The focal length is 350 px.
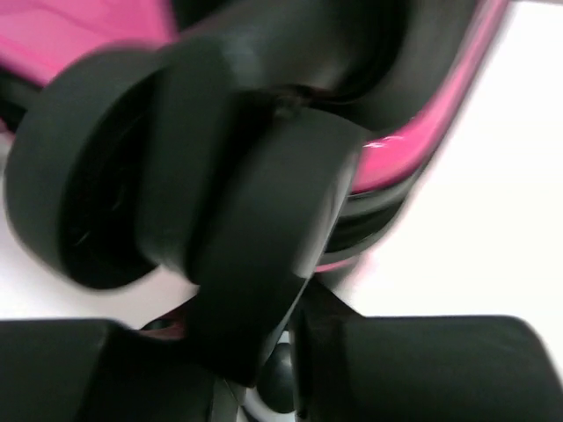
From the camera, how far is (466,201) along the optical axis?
284 mm

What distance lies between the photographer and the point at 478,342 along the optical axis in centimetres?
3.1

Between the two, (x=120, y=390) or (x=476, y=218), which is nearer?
(x=120, y=390)

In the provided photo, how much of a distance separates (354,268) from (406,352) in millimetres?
229

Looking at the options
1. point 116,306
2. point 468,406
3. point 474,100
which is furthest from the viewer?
point 474,100

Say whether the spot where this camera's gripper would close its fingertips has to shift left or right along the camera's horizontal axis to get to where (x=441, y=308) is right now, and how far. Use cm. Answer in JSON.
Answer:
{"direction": "right", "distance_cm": 11.5}

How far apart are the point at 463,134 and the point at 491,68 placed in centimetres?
13.1

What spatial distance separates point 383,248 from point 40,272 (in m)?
0.26

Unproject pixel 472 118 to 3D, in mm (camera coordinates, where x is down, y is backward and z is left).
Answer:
(-98, -341, -193)

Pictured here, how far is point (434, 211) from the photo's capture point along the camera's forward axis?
11.05 inches

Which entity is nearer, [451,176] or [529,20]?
[451,176]

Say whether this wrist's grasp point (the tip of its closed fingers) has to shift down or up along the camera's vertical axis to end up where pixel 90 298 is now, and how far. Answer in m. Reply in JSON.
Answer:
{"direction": "down", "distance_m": 0.038}

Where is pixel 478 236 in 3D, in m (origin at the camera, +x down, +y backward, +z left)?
(0.016, -0.265, -0.154)

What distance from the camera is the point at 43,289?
9.49 inches

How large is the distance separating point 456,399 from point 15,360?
0.126 feet

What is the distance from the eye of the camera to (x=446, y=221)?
0.28 meters

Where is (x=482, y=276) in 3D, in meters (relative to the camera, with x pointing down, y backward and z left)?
(0.044, -0.247, -0.146)

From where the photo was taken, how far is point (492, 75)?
0.38 m

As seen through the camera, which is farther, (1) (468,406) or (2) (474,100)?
(2) (474,100)

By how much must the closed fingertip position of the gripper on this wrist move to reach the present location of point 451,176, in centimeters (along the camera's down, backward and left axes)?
(-5.4, -15.1, -15.5)

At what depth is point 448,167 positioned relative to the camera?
30.6 cm

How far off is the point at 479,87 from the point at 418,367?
1.400ft

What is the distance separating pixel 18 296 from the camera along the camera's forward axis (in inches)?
9.39

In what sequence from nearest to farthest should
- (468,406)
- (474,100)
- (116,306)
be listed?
(468,406) → (116,306) → (474,100)

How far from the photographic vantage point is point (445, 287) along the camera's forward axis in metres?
0.24

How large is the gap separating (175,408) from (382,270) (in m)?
0.21

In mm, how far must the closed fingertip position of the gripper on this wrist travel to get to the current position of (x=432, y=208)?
187
